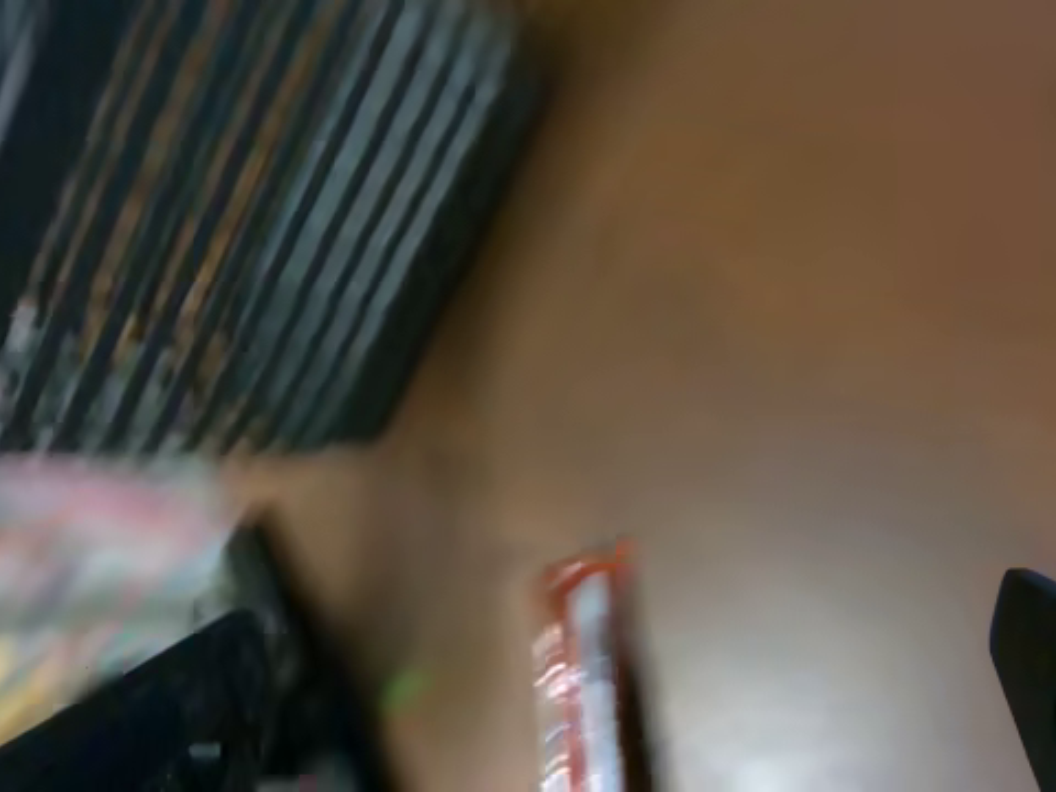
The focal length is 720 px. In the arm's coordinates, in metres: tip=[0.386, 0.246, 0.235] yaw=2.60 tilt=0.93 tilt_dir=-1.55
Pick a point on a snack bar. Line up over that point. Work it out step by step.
Snack bar: pixel (584, 669)
Spot straight below the gripper: (968, 638)
Offset right in the image ≈ -0.195 m
Offset up in the image ≈ -0.018 m
Image right, in the arm's axes = (cos(yaw), sin(yaw)) = (cos(2.60), sin(2.60)) = (-0.857, 0.516)
Image up, in the arm's axes = (-sin(yaw), cos(yaw)) = (-0.516, -0.857)
Move = offset right · image right + offset up · image up = -0.195 · (-0.857, 0.516) + (-0.018) · (-0.516, -0.857) = (0.176, -0.085) m
Goal = tip + move = (0.386, 0.246) + (0.176, -0.085) = (0.562, 0.161) m
Length of the move = √(0.176² + (-0.085)²) = 0.195 m
Lined up before moving (within 0.02 m)? 0.195 ≥ 0.02, so no
